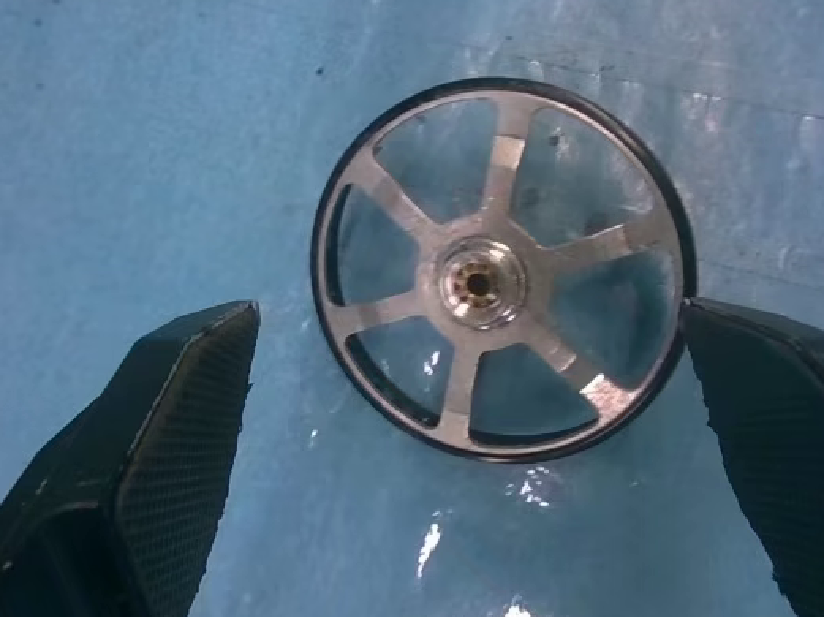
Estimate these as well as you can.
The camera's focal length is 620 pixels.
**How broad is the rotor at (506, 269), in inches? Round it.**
3 inches

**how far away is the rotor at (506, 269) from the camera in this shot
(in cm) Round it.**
13 centimetres

